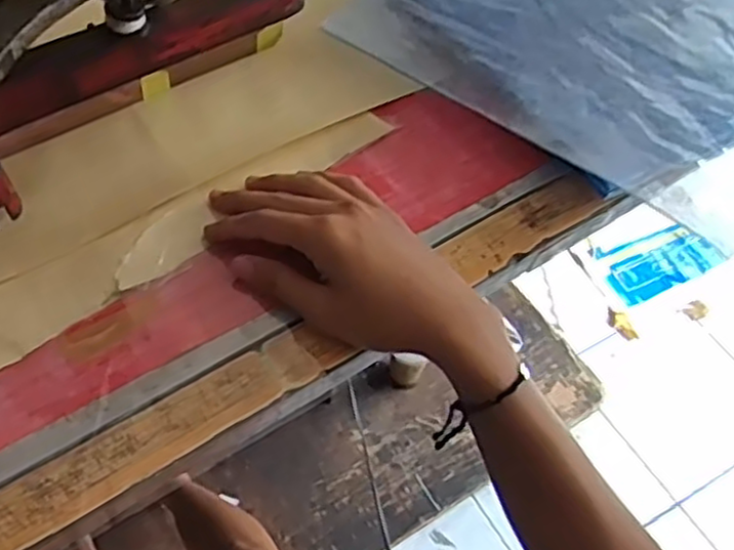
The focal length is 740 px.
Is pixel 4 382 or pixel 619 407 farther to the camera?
pixel 619 407

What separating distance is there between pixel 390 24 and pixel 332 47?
56mm

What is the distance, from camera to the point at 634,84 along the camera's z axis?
51.6cm

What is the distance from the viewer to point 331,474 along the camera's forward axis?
1250mm

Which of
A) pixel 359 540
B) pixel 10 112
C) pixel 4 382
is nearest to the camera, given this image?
pixel 4 382

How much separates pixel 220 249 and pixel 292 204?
0.05m

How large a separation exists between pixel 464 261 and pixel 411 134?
9.7 centimetres

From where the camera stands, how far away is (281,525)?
1208 millimetres

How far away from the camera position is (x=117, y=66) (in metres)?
0.45

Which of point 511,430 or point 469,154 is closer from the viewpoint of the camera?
point 511,430

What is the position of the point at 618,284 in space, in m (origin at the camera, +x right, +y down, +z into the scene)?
(0.498, 0.018, 1.537)

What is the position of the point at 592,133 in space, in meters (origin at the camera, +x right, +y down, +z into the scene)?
(0.141, -0.090, 0.486)

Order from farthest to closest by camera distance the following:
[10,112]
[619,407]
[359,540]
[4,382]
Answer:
[619,407]
[359,540]
[10,112]
[4,382]

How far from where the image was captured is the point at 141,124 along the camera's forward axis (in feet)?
1.58

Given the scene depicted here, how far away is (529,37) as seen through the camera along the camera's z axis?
53.0 centimetres

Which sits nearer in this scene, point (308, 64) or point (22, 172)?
point (22, 172)

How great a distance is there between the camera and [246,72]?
52.1 cm

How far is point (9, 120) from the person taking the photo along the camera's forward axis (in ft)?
1.42

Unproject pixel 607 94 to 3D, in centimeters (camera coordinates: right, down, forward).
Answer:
(15.7, -12.0, 50.7)

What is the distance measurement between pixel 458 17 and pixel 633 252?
1.05 metres

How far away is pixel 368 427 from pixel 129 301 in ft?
3.11

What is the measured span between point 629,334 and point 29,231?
1.25 meters

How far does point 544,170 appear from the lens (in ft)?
1.59
